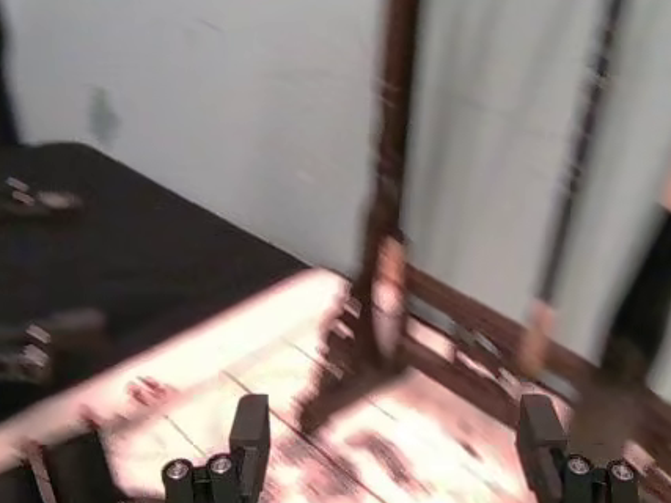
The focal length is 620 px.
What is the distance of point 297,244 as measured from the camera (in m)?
0.549

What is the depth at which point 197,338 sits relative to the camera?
17.58 inches

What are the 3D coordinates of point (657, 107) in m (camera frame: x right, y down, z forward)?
(0.171, -0.076, 0.315)

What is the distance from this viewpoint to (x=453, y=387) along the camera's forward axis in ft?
1.103

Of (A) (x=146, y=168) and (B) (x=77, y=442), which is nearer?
(B) (x=77, y=442)

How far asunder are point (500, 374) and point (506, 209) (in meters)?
0.127

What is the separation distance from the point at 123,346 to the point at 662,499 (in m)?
0.338

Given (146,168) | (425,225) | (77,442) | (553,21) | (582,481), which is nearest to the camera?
(582,481)

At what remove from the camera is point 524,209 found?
39.0 cm

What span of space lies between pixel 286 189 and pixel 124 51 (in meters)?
0.258

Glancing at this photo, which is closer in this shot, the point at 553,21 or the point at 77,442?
the point at 77,442

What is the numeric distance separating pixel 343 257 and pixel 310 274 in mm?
32

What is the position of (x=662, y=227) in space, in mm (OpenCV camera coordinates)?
(115, -9, 212)

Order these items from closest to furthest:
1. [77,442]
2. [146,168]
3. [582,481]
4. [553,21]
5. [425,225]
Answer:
[582,481] → [77,442] → [553,21] → [425,225] → [146,168]

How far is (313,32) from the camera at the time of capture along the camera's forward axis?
458 mm

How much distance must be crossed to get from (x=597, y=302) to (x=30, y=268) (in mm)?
433

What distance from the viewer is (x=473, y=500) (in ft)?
1.107

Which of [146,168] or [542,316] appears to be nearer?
[542,316]

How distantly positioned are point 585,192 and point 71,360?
0.346 meters

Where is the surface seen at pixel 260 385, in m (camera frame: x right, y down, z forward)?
(-0.048, 0.087, 0.409)

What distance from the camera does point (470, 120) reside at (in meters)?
0.392

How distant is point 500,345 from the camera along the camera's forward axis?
301 millimetres

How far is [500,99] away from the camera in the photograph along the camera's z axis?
0.373 metres
